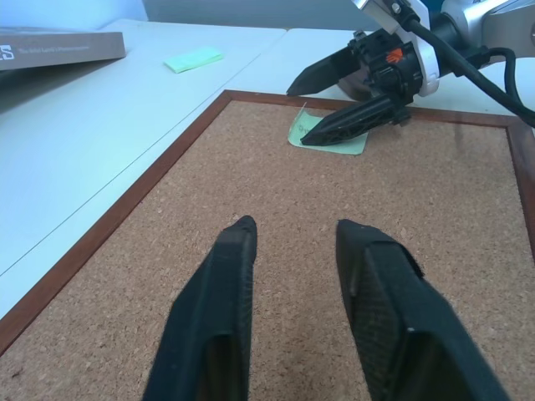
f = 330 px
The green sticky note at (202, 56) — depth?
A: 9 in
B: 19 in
B
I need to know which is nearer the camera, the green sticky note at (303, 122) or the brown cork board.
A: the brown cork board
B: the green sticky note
A
